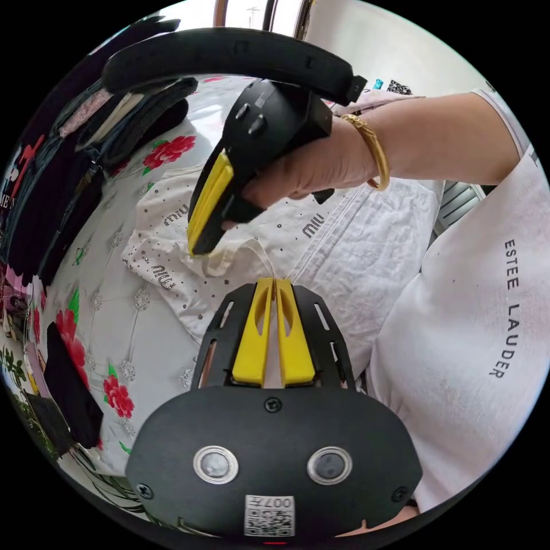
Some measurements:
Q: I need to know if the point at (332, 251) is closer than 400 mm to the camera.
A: Yep
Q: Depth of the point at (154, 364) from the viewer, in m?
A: 0.180 m
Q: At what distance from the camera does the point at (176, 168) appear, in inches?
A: 10.7 in
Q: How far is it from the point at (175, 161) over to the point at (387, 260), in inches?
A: 20.0 in
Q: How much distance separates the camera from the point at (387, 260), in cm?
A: 24.3 cm
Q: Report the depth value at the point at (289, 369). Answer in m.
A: 0.063 m
